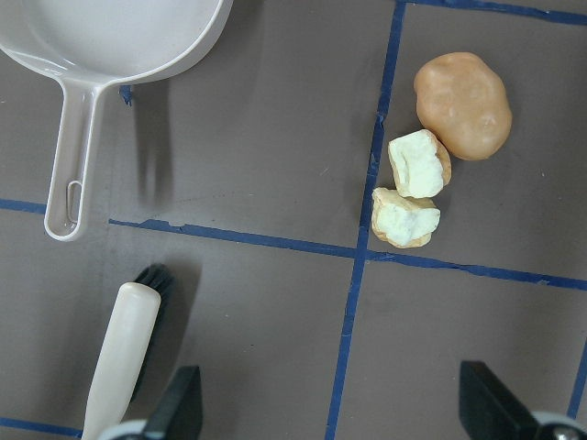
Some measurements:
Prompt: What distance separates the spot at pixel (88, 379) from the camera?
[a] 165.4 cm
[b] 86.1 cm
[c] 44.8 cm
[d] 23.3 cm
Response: c

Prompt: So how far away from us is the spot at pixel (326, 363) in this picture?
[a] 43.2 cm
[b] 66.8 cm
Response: a

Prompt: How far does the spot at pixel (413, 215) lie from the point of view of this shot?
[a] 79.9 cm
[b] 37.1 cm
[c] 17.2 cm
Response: b

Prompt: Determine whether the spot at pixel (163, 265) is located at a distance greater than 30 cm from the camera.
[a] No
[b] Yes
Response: b

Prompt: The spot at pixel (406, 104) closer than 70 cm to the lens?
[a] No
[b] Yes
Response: b

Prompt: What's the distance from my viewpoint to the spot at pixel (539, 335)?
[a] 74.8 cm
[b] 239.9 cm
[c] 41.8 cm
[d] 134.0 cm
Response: c

